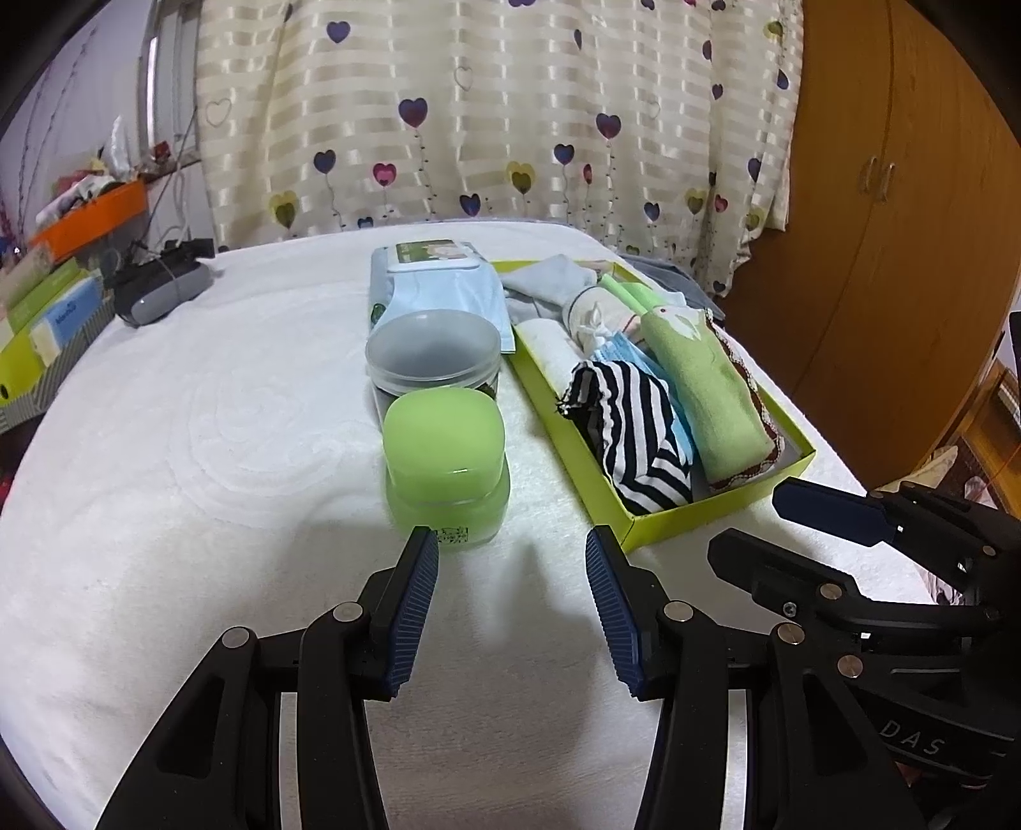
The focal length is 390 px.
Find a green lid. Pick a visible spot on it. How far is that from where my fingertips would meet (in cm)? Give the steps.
Where the fingertips would meet: at (509, 536), depth ≈ 13.1 cm
Green lid: at (445, 433), depth ≈ 14.7 cm
Forward = object depth - fingertip depth = 14.7 - 13.1 = 1.6 cm
Right of the fingertips ≈ -2.4 cm
Down from the fingertips ≈ -3.5 cm
Total distance = sqrt(forward^2 + right^2 + down^2) = sqrt(1.6^2 + (-2.4)^2 + (-3.5)^2) = 4.5 cm
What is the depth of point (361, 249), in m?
0.451
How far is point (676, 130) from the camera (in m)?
0.657
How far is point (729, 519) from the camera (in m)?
0.196
